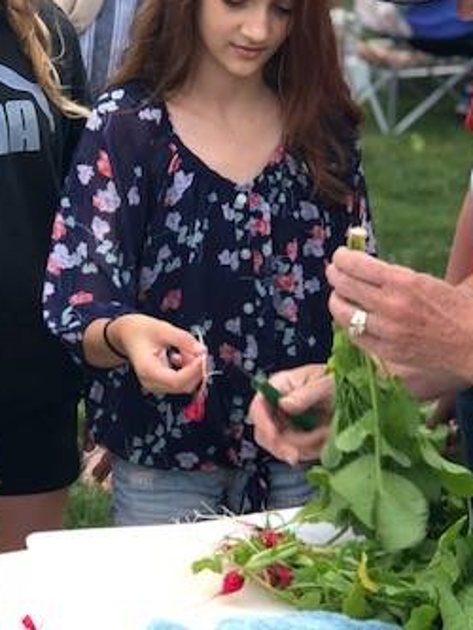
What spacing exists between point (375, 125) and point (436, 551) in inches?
270

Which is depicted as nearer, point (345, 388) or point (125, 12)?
point (345, 388)

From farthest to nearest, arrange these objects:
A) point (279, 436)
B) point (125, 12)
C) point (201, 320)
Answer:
point (125, 12) > point (201, 320) > point (279, 436)

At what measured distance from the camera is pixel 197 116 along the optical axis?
8.82 ft

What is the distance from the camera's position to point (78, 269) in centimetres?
256

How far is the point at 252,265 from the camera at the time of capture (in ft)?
8.68

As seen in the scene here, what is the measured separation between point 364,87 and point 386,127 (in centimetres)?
28

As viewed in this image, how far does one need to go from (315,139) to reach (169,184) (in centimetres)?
26

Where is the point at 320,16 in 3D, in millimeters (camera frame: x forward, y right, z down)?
(2683, 135, -480)

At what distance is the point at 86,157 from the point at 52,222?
0.57 ft

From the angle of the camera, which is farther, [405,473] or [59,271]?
[59,271]

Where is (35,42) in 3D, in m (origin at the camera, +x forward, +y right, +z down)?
(2.77, -0.34, -0.45)

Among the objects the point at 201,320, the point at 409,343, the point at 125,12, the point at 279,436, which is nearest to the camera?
the point at 409,343

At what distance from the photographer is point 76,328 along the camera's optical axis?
2515 millimetres

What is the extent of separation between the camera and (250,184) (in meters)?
2.65

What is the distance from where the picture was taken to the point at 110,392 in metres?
2.73

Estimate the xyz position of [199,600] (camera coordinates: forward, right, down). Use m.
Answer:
(2.15, -0.05, 0.37)

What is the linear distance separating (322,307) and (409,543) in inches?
30.3

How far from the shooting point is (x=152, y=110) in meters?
2.66

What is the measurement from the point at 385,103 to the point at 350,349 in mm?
7199

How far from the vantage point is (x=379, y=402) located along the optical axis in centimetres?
202

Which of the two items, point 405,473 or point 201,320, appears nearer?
point 405,473

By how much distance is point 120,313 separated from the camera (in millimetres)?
2507
